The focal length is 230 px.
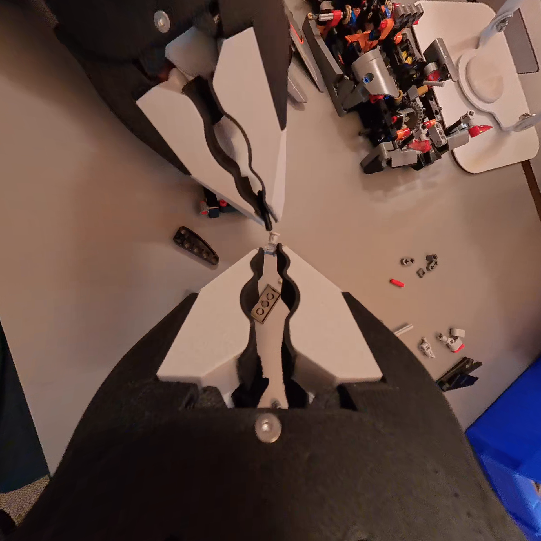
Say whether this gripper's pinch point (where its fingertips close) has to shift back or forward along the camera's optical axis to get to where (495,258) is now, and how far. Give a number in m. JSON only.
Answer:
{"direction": "forward", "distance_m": 0.131}

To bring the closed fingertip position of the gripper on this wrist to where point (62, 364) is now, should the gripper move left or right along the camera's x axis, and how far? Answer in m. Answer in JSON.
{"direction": "left", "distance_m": 0.147}

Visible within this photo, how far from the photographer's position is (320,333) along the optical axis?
0.077m

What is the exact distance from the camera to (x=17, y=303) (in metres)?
0.156

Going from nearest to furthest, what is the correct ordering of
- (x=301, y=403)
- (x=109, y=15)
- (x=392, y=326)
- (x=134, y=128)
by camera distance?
(x=109, y=15), (x=134, y=128), (x=301, y=403), (x=392, y=326)

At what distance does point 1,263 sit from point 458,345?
0.408 meters

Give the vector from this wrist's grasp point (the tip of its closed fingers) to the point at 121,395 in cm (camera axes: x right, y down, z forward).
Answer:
(-3.9, 4.7, -9.4)

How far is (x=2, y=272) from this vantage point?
0.155 metres

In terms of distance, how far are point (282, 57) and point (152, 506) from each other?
0.492 feet

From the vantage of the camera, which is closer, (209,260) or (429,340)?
(209,260)

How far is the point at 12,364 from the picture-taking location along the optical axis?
0.204 meters

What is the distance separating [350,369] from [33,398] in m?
0.212

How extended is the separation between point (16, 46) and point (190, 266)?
0.206 meters

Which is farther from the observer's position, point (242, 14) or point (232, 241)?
point (232, 241)

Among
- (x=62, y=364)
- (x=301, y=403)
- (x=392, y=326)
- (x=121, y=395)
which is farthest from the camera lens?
(x=392, y=326)

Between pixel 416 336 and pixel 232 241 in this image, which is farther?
pixel 416 336

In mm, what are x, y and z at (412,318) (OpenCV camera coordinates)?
(151, 51, 242)

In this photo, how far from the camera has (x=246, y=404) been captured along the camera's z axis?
19.0 cm

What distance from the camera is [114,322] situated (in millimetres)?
170

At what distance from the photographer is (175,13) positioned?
88 mm

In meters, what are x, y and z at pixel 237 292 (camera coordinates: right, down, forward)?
(-0.014, 0.009, 0.094)

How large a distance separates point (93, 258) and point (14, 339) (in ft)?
0.233

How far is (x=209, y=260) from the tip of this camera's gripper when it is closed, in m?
0.060

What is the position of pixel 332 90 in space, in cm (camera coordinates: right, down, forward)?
(6.5, -18.6, 23.5)

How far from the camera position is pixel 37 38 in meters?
0.174

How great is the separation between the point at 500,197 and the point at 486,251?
8.1 centimetres

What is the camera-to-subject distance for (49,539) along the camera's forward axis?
0.036m
